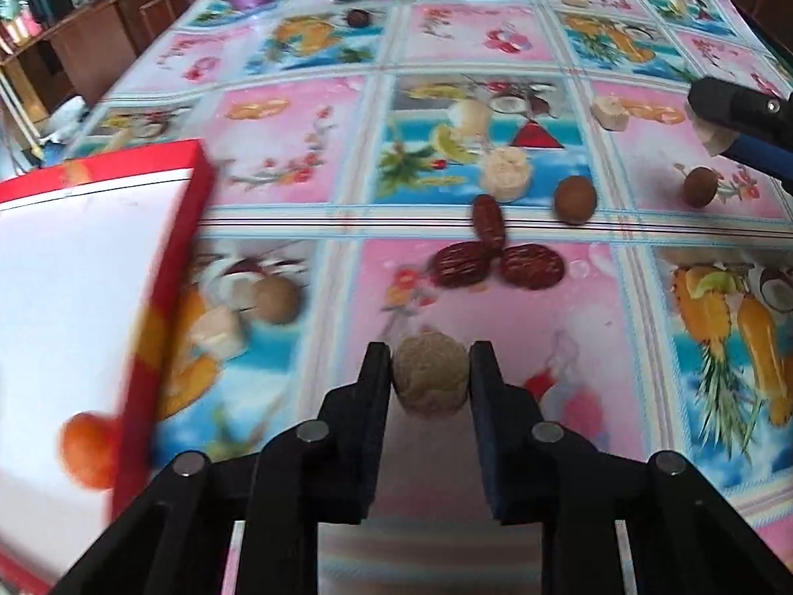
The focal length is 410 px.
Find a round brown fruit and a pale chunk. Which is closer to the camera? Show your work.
Round brown fruit: pixel (575, 198), depth ≈ 18.6 cm
Pale chunk: pixel (221, 337), depth ≈ 15.6 cm
Depths: 15.6 < 18.6
Answer: pale chunk
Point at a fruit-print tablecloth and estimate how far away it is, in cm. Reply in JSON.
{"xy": [598, 320], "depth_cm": 16.8}
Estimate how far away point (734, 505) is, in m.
0.108
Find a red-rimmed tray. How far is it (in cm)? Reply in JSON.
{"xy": [165, 273], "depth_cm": 16.6}
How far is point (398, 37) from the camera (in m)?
0.324
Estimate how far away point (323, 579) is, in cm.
11.0
